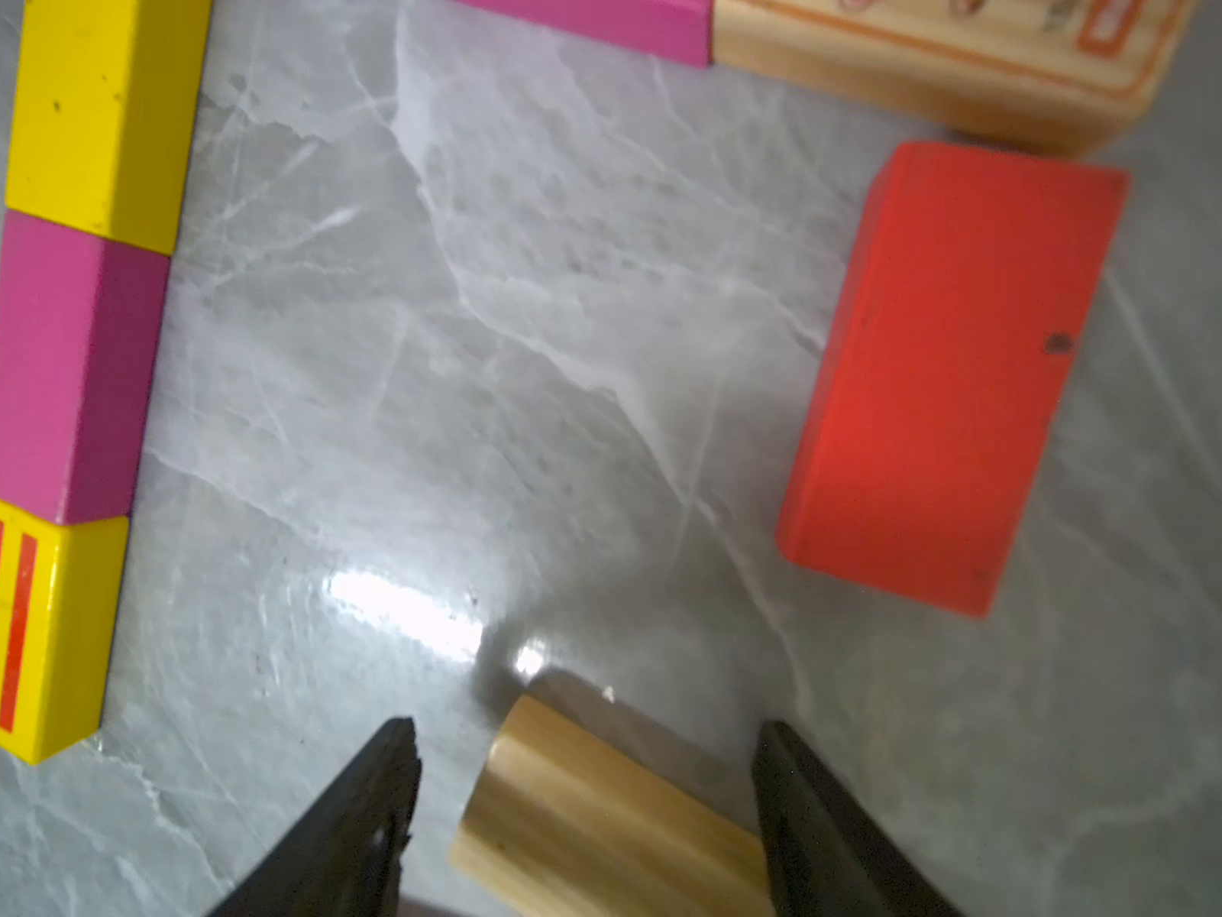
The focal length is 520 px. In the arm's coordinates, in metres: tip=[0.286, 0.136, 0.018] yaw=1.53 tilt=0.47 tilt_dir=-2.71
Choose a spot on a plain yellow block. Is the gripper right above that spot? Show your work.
Plain yellow block: pixel (105, 110)
Spot straight below the gripper: (593, 740)
Error right in the picture ≈ -0.099 m
Error up in the picture ≈ 0.115 m
Picture right, in the arm's axes = (cos(yaw), sin(yaw)) = (cos(1.53), sin(1.53)) = (0.041, 0.999)
Picture up, in the arm's axes = (-sin(yaw), cos(yaw)) = (-0.999, 0.041)
Move = error right × picture right + error up × picture up = -0.099 × (0.041, 0.999) + 0.115 × (-0.999, 0.041) = (-0.119, -0.094) m
New position = tip + move = (0.286, 0.136) + (-0.119, -0.094) = (0.167, 0.042) m
Length of the move = √((-0.119)² + (-0.094)²) = 0.152 m
Lined up (within 0.02 m)? 0.152 ≥ 0.02, so no
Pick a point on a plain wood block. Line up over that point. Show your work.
Plain wood block: pixel (597, 819)
Spot straight below the gripper: (593, 740)
Error right in the picture ≈ 0.002 m
Error up in the picture ≈ -0.009 m
Picture right, in the arm's axes = (cos(yaw), sin(yaw)) = (cos(1.53), sin(1.53)) = (0.041, 0.999)
Picture up, in the arm's axes = (-sin(yaw), cos(yaw)) = (-0.999, 0.041)
Move = error right × picture right + error up × picture up = 0.002 × (0.041, 0.999) + (-0.009) × (-0.999, 0.041) = (0.009, 0.002) m
New position = tip + move = (0.286, 0.136) + (0.009, 0.002) = (0.295, 0.138) m
Length of the move = √(0.009² + 0.002²) = 0.009 m
Already lined up (within 0.02 m)? 0.009 < 0.02, so yes
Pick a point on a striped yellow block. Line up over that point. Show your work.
Striped yellow block: pixel (41, 628)
Spot straight below the gripper: (593, 740)
Error right in the picture ≈ -0.129 m
Error up in the picture ≈ 0.013 m
Picture right, in the arm's axes = (cos(yaw), sin(yaw)) = (cos(1.53), sin(1.53)) = (0.041, 0.999)
Picture up, in the arm's axes = (-sin(yaw), cos(yaw)) = (-0.999, 0.041)
Move = error right × picture right + error up × picture up = -0.129 × (0.041, 0.999) + 0.013 × (-0.999, 0.041) = (-0.018, -0.128) m
New position = tip + move = (0.286, 0.136) + (-0.018, -0.128) = (0.268, 0.008) m
Length of the move = √((-0.018)² + (-0.128)²) = 0.129 m
Already lined up (within 0.02 m)? 0.129 ≥ 0.02, so no
